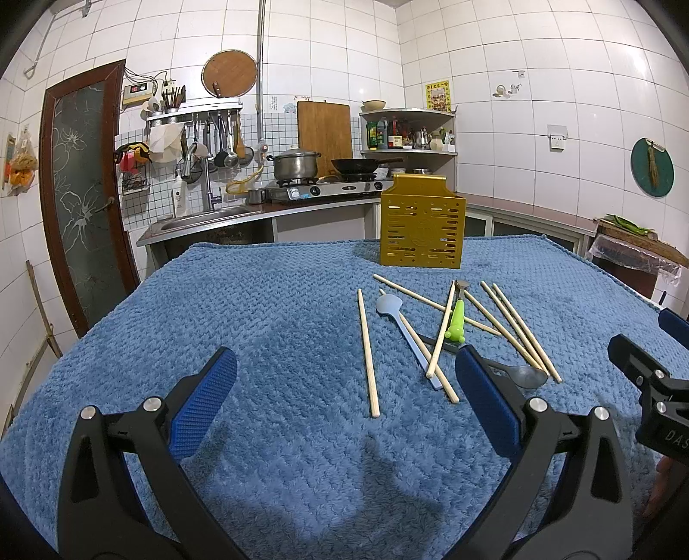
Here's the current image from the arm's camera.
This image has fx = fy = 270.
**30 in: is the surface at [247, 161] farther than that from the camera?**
Yes

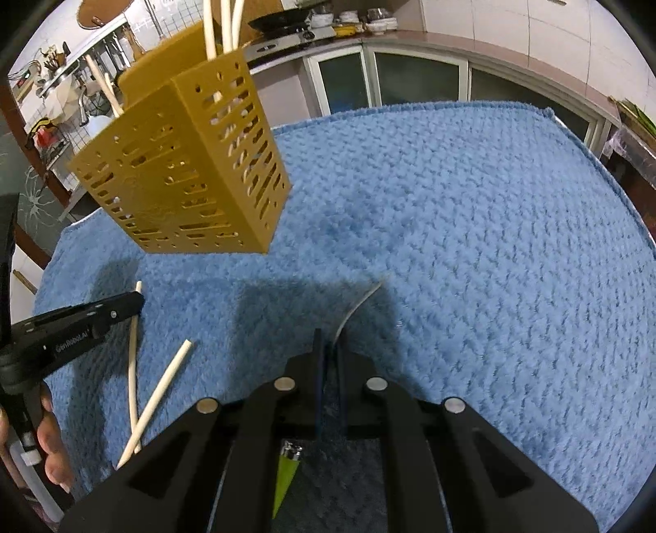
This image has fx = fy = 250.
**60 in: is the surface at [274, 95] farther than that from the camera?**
No

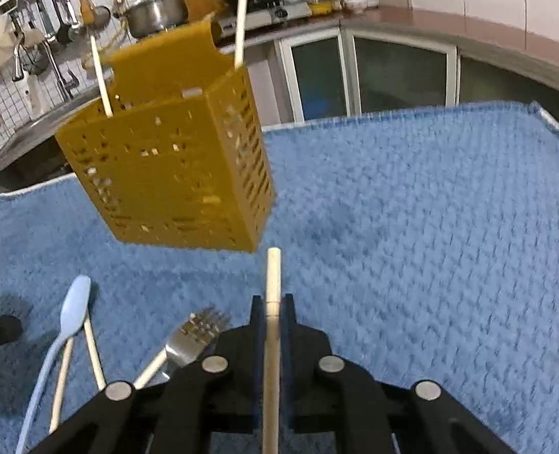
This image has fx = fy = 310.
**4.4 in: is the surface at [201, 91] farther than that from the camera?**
Yes

